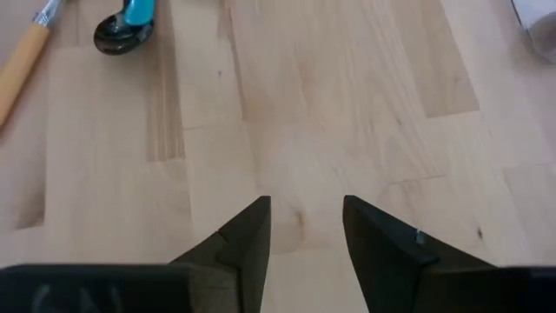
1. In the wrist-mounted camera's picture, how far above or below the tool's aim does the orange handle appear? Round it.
Target offset 4 centimeters up.
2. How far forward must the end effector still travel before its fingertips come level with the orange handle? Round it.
11 centimeters more.
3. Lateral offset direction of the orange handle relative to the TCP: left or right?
For the orange handle, it's left.
